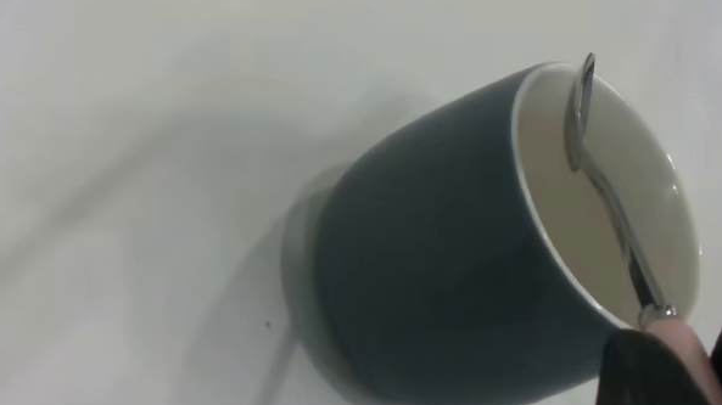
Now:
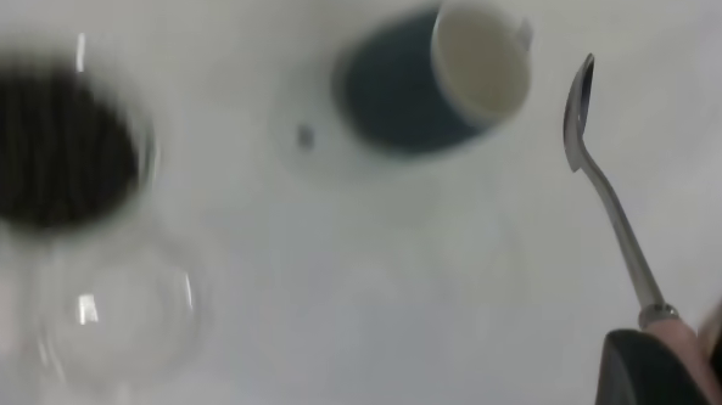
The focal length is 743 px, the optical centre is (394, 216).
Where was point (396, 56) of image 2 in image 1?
[429, 237]
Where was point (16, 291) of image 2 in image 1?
out of view
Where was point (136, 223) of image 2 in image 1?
out of view
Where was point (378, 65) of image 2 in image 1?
[387, 257]
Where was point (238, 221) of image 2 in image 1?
out of view
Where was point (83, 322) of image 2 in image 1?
out of view
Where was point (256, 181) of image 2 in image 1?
out of view
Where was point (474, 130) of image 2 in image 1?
hidden
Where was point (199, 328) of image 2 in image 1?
out of view
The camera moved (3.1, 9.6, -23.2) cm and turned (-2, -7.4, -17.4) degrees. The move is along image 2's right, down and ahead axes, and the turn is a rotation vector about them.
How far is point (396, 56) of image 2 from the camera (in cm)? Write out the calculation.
In image 1: (429, 237)
Lens distortion: small
With the camera's turn undone = (429, 237) rotated by (2, 7.4, 17.4) degrees = (521, 236)
Disparity in y = 236 - 56 = 180 px
Pixels from centre = 236 - 216 = 20 px
Depth = (focal length · move down - pixels from centre · move ahead) / disparity = (743 · 9.6 - 20 · (-23.2)) / 180 = (7132.8 - (-464)) / 180 = 7596.8 / 180 = 42.2 cm
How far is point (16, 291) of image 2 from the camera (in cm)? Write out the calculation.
In image 1: out of view, so can't triangulate
Estimated depth ≈ 34.0 cm
